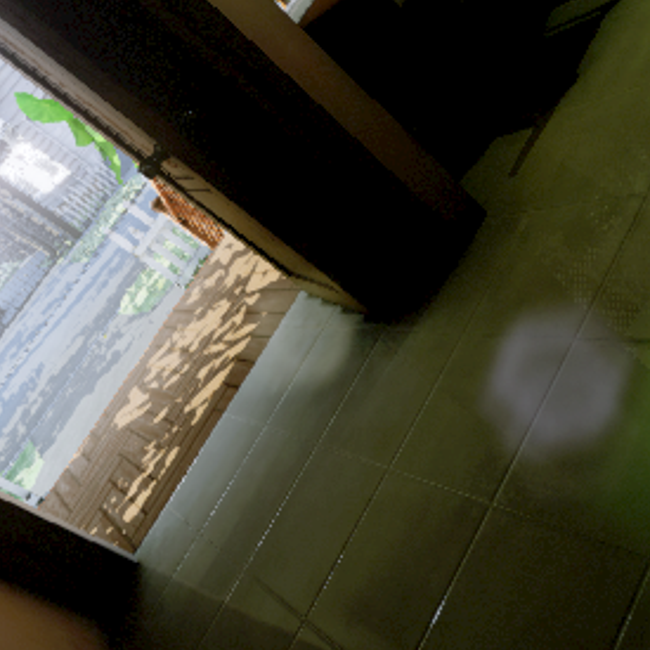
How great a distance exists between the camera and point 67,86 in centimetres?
290

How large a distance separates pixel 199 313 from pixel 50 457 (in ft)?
19.1

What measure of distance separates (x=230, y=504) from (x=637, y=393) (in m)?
1.81

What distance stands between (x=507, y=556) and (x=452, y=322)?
970 millimetres

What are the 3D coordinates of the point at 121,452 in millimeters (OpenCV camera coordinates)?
(-1150, 755, 4542)

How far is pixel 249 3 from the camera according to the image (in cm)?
235

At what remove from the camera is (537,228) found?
2442mm

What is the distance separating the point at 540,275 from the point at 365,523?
0.92 meters

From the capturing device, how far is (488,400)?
212 cm

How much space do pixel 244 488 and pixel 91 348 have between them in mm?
10524

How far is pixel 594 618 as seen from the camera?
1.44 meters

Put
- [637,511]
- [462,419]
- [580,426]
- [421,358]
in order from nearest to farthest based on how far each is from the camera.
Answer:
[637,511] < [580,426] < [462,419] < [421,358]

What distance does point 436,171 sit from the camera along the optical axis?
2.66m

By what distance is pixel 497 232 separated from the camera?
2631 mm

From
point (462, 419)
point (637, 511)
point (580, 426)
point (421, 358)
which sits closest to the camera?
point (637, 511)

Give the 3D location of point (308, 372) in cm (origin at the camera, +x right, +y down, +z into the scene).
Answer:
(-5, 20, 318)

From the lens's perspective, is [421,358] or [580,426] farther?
[421,358]

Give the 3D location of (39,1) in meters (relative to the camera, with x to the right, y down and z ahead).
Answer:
(-1.03, -1.19, 3.00)

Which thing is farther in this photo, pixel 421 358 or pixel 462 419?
pixel 421 358

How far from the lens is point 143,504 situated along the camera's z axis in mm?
3774

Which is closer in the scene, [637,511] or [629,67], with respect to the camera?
[637,511]

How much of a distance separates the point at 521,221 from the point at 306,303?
1.37 m

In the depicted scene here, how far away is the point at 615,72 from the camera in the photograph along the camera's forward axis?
2.64 meters
